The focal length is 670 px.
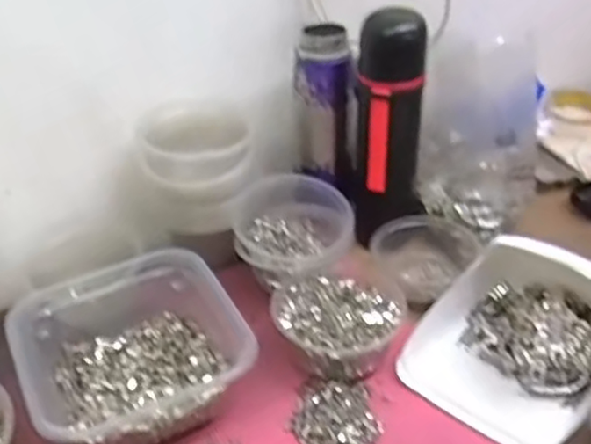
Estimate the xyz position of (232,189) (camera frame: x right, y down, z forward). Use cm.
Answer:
(-6.0, -3.0, 63.9)

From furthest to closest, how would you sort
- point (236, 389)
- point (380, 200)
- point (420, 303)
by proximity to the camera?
point (380, 200) → point (420, 303) → point (236, 389)

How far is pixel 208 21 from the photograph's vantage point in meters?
0.659

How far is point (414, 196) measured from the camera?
72.6cm

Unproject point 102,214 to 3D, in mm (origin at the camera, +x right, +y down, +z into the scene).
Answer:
(-203, -7, 705)

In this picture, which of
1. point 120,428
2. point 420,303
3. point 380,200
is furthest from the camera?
point 380,200

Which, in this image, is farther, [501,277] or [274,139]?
[274,139]

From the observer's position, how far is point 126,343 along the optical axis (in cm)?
60.6

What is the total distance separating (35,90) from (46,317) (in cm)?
20.8

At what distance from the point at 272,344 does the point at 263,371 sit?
0.135 ft

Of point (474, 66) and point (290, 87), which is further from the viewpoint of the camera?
point (290, 87)

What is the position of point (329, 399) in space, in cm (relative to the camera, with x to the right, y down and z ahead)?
(2.9, 14.8, 54.8)

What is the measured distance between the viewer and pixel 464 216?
71.3 cm

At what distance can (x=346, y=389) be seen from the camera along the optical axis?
55.2 cm

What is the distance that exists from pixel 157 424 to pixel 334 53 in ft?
1.296

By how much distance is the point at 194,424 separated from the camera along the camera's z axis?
52.8 cm

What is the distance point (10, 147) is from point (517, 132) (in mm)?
503

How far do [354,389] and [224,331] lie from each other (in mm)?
121

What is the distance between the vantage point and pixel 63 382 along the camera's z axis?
563 millimetres

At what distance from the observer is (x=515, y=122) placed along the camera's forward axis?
2.290 ft

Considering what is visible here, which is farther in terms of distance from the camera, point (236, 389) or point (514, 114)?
point (514, 114)

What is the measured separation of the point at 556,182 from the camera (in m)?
0.825

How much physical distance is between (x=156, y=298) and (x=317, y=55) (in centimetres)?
28.6
